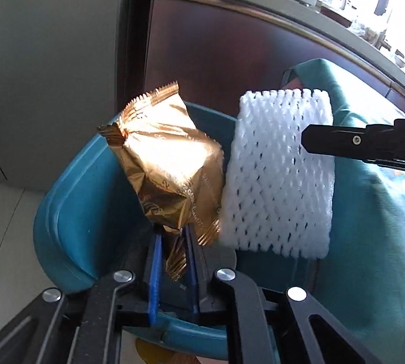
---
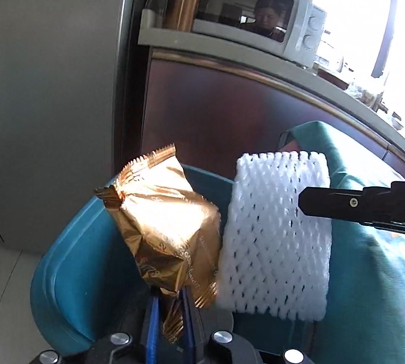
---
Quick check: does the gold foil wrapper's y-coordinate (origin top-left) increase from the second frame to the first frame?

No

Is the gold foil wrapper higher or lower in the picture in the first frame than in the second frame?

Higher

